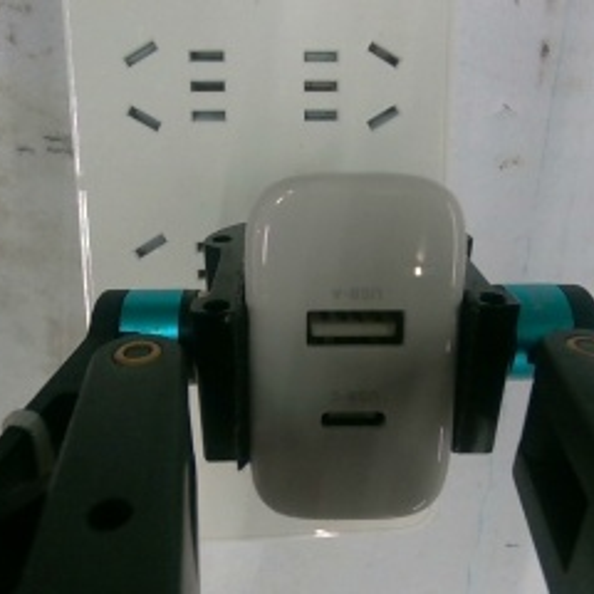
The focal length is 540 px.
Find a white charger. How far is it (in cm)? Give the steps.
Location: (357, 253)
Edges: (251, 346), (454, 346)
Apparent span = 454 − 251 = 203 px
True span ≈ 2.5 cm
Depth = focal length × true span / apparent span = 540 × 2.5 / 203 = 6.7 cm
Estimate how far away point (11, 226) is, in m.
0.15
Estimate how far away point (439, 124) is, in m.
0.12
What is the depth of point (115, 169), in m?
0.12
